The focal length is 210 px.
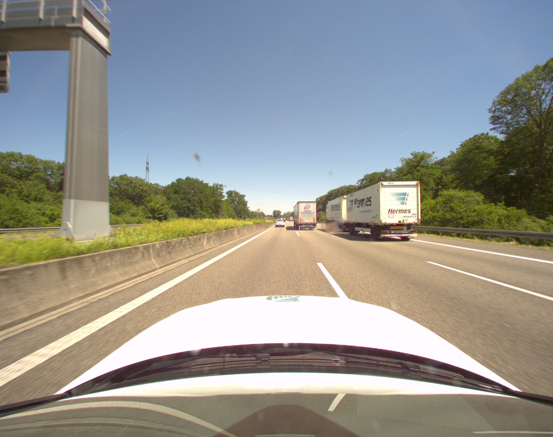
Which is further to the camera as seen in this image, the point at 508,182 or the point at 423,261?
the point at 508,182

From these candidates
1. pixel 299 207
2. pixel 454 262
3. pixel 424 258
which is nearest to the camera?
pixel 454 262

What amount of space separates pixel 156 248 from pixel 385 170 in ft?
285

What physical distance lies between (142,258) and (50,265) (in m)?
2.35

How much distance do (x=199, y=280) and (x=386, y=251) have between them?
7874mm

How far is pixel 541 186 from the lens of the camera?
39046mm

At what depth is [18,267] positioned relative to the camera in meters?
3.30

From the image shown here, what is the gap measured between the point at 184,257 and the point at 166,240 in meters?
1.02

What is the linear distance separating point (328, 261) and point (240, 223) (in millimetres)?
13454

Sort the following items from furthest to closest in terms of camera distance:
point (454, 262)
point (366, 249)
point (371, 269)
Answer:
point (366, 249), point (454, 262), point (371, 269)

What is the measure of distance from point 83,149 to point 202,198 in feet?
197

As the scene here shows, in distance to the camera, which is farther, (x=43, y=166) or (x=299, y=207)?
(x=43, y=166)

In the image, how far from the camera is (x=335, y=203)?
82.2 ft

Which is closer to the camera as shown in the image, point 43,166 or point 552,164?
point 552,164

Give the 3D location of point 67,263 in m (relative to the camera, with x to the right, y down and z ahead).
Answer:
(-4.15, 0.89, 4.04)

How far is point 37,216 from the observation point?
24.1 meters

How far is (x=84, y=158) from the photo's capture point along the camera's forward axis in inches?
234

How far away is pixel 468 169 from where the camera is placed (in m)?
37.2

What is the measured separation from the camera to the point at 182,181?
5751cm

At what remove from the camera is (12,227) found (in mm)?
19761

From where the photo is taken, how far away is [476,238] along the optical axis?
1396cm

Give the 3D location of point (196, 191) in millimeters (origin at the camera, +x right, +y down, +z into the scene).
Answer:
(-23417, -7228, 57956)

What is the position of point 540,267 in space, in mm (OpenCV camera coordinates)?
(7595, 1455, 6051)
